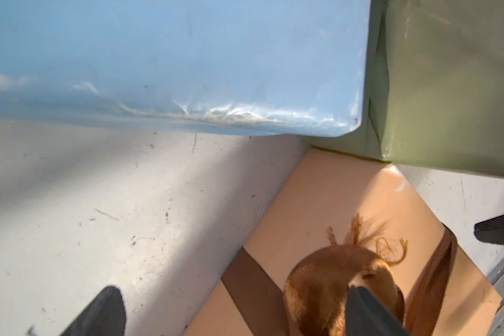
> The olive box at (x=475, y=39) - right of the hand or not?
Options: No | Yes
Yes
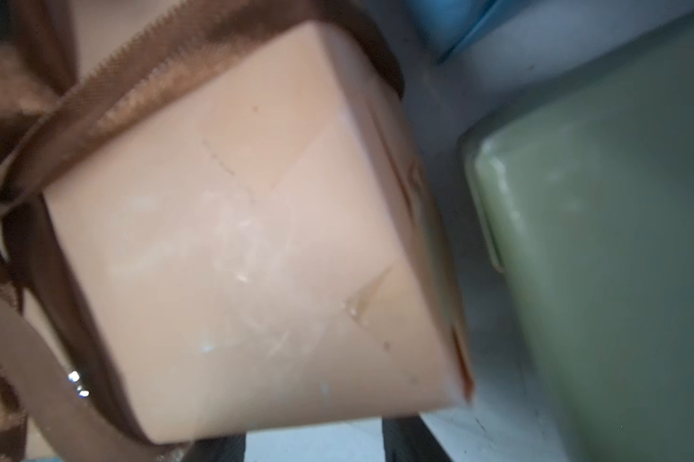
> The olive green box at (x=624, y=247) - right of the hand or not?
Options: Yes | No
Yes
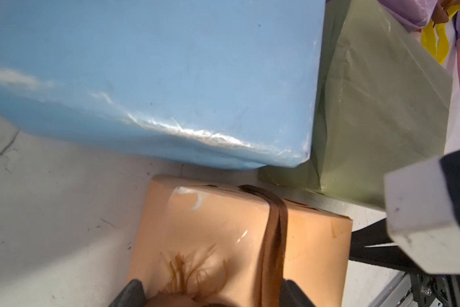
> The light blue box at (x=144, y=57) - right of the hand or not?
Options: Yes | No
No
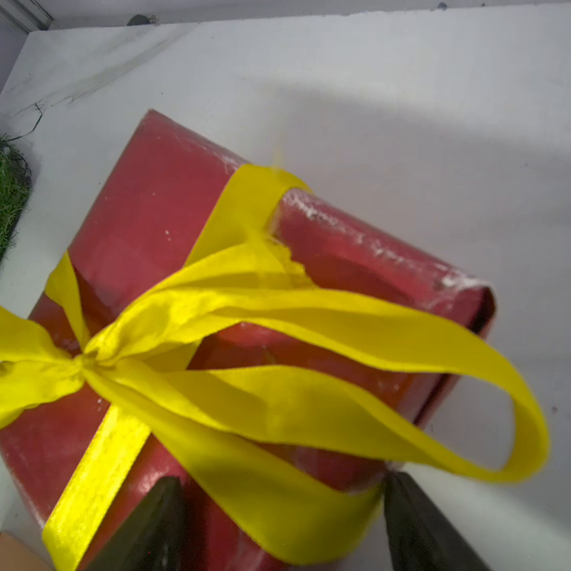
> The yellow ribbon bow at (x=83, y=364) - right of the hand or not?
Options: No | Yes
No
